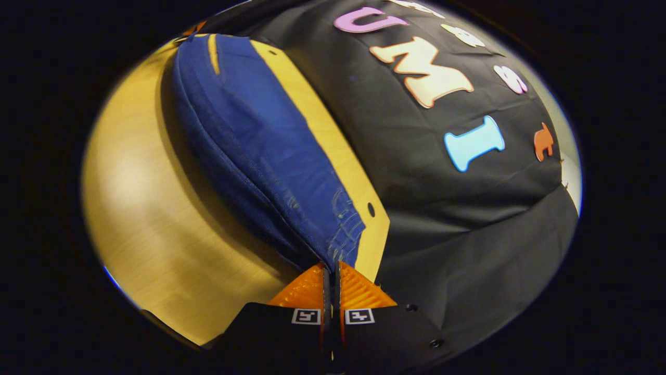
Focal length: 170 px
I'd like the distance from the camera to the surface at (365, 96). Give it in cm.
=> roughly 49.7 centimetres
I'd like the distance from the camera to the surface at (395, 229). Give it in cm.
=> roughly 75.8 centimetres
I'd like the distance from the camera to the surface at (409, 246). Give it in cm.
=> roughly 75.9 centimetres
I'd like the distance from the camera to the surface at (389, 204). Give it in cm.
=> roughly 72.5 centimetres
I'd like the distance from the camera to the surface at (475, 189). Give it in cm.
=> roughly 50.3 centimetres
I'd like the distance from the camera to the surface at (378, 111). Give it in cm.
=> roughly 51.2 centimetres
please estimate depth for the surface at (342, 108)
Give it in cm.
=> roughly 56.1 centimetres
